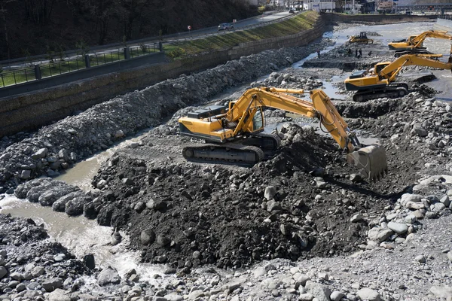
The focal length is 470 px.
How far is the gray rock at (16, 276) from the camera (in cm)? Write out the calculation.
Edges: (9, 275), (24, 278)
Real size ≈ 36.4 cm
Apparent size = √((24 - 9)² + (278 - 275)²) = 15 px
Depth = focal length × real size / apparent size = 470 × 36.4 / 15 = 1140.5 cm
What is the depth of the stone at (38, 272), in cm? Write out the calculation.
Edges: (31, 274), (43, 268)
Real size ≈ 35.0 cm
Apparent size = √((43 - 31)² + (274 - 268)²) = 13 px
Depth = focal length × real size / apparent size = 470 × 35.0 / 13 = 1265.4 cm
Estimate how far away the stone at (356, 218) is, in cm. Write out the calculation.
Edges: (350, 219), (363, 216)
Real size ≈ 37.4 cm
Apparent size = √((363 - 350)² + (219 - 216)²) = 13 px
Depth = focal length × real size / apparent size = 470 × 37.4 / 13 = 1352.2 cm
